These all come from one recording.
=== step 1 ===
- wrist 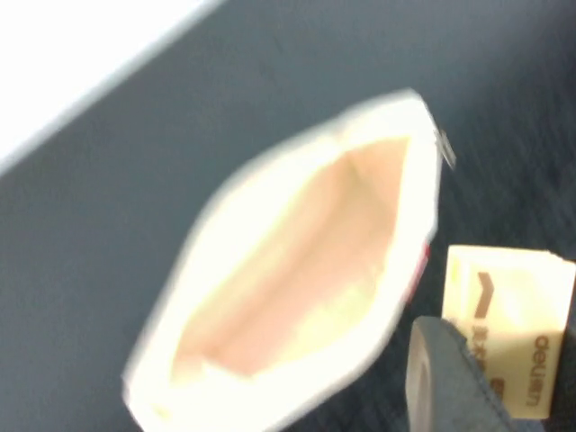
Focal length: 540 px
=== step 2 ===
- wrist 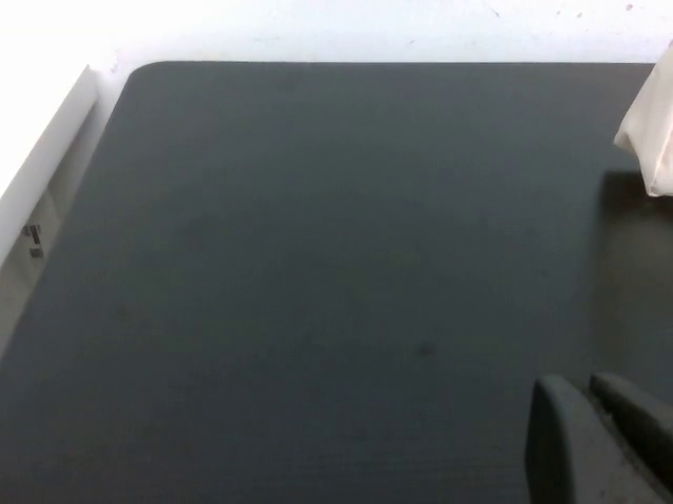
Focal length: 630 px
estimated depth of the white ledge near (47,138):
494 mm
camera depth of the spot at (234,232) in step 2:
387 mm
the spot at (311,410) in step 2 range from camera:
291 mm
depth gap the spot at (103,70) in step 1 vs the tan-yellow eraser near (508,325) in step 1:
306 mm
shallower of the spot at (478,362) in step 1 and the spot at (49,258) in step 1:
The spot at (478,362) in step 1
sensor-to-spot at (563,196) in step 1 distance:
388 mm
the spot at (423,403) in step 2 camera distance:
294 mm
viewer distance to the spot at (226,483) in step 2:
265 mm
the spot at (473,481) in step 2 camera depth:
266 mm
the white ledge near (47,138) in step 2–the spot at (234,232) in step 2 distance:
207 mm
